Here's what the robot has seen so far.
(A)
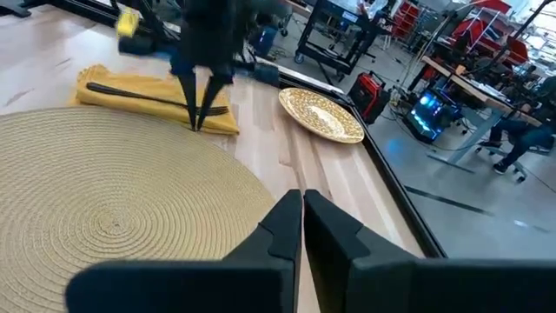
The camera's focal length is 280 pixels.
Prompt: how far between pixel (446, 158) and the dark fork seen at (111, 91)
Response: About 3.316 meters

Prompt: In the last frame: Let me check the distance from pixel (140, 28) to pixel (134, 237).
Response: About 0.222 meters

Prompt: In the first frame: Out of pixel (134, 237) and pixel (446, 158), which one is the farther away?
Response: Pixel (446, 158)

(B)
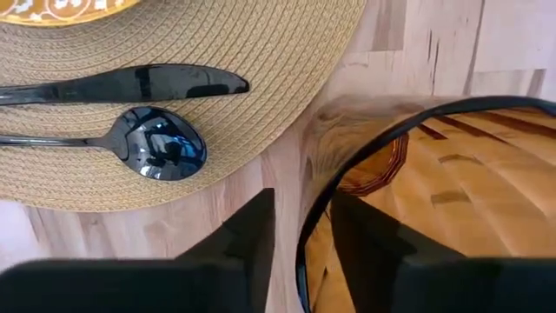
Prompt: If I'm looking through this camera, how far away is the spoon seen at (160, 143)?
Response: About 0.156 meters

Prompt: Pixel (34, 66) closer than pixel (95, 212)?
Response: Yes

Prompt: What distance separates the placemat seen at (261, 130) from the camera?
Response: About 0.175 meters

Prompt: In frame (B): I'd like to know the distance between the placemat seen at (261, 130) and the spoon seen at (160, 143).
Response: About 0.058 meters

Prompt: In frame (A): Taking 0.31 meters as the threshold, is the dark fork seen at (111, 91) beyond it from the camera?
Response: Yes

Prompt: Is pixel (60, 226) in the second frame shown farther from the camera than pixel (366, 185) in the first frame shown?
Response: No

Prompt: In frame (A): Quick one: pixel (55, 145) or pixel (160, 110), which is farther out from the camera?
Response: Pixel (160, 110)

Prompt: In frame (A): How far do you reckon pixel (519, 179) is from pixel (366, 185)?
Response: About 3.933 meters

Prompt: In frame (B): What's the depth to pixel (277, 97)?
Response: About 0.168 meters

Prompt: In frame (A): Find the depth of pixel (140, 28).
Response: About 0.308 meters

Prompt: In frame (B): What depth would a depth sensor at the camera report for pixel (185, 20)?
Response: About 0.155 meters

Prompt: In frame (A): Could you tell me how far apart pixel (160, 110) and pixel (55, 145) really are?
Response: About 0.142 meters

